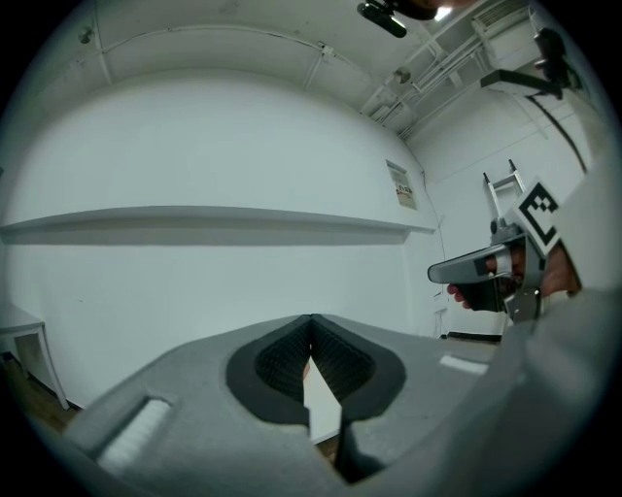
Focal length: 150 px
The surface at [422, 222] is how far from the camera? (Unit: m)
1.346 m.
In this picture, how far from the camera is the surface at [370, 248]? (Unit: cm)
113.6 cm.
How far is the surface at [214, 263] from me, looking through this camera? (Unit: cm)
67.4 cm.
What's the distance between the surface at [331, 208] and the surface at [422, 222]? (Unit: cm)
118.7 cm.
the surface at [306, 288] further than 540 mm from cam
Yes.
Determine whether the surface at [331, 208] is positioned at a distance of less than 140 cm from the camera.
Yes.
